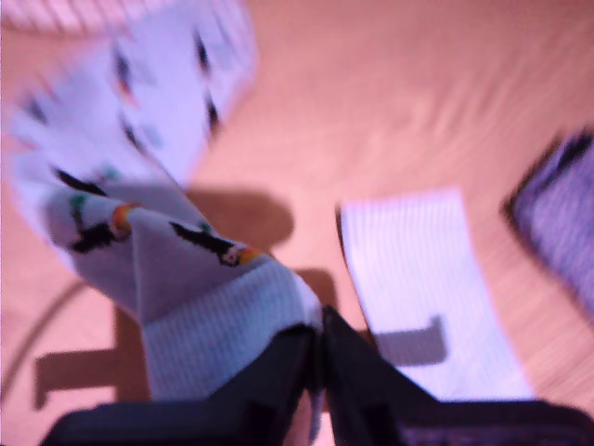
Q1. How far does the point at (385, 155) lie from the point of view of this shot?
1. 0.25 m 2. 0.46 m
A1. 1.

Q2. Depth-wise, the point at (323, 211) or the point at (149, 220): which comes first?
1. the point at (149, 220) 2. the point at (323, 211)
A2. 1.

Q3. Distance between the point at (328, 358) and the point at (561, 179) please
1. 0.20 m 2. 0.12 m
A3. 1.

Q4. Less than 0.17 m between the lens and the point at (328, 358)?
1. No 2. Yes
A4. 2.

Q5. Along the viewing direction, how far away is the point at (557, 381)?
1. 0.12 m 2. 0.22 m
A5. 2.

Q6. Range to the point at (561, 179)?
1. 0.45 m 2. 0.24 m
A6. 2.

Q7. Work out how far the point at (79, 59) is from the camera's viewpoint.
1. 0.50 m 2. 0.24 m
A7. 2.

